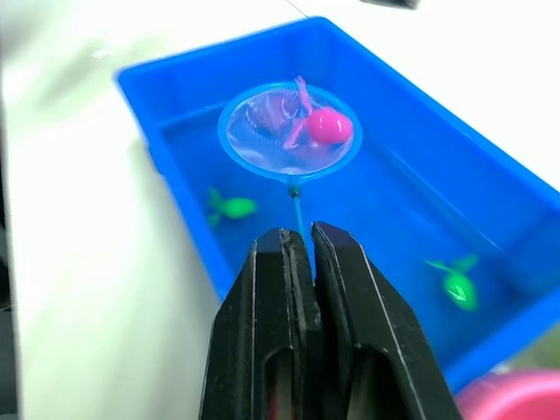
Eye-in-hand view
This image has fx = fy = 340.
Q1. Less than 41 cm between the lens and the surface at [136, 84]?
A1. yes

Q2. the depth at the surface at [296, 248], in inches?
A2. ~3.0 in

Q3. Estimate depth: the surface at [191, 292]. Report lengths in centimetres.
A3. ~23.0 cm

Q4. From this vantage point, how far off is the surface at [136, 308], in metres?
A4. ~0.225 m

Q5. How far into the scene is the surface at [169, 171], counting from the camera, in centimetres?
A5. ~22.0 cm

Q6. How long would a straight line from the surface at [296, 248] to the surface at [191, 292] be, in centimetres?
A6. ~17.3 cm

